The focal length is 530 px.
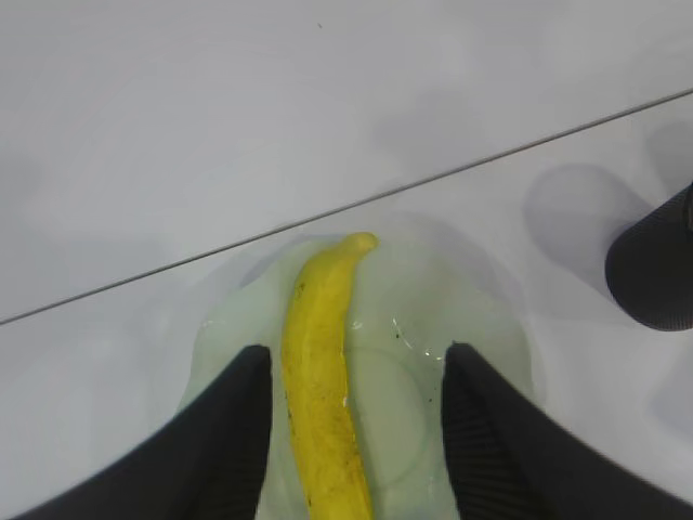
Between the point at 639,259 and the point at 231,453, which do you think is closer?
the point at 231,453

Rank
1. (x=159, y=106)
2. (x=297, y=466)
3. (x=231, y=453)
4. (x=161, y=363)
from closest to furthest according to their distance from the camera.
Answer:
(x=231, y=453), (x=297, y=466), (x=161, y=363), (x=159, y=106)

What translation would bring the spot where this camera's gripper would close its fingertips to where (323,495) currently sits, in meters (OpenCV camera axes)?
(-0.016, 0.113, 0.186)

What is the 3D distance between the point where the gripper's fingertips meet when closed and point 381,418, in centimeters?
24.6

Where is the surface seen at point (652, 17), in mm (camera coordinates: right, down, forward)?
(254, -187, 447)

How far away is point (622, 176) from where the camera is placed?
40.4 cm

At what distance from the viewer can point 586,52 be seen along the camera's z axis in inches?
17.21

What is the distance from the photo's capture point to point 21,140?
0.421m

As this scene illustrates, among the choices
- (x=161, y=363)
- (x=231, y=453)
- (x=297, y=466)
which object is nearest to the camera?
(x=231, y=453)

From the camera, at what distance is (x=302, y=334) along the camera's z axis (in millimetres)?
321

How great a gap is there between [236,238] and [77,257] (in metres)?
0.116

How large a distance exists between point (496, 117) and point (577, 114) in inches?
2.49

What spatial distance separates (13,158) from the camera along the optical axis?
0.416 meters

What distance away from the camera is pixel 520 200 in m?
0.399

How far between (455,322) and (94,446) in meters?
0.250

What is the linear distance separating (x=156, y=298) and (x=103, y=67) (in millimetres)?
202

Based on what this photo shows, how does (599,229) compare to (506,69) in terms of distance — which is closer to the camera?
(599,229)

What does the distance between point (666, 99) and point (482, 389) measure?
426 millimetres

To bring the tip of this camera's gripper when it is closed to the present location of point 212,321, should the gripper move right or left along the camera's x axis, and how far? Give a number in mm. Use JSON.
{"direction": "left", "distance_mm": 83}

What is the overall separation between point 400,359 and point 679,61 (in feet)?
1.090

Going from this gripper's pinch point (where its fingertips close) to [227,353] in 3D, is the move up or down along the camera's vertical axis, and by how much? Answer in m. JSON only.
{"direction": "down", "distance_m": 0.037}

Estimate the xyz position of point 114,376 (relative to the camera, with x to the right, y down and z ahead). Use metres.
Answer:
(-0.158, 0.091, 0.366)

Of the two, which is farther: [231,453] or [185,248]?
[185,248]

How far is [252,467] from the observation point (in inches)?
3.96

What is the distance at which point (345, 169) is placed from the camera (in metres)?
0.409

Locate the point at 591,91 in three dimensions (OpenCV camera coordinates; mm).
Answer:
(194, -120, 427)

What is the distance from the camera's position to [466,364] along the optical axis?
106mm
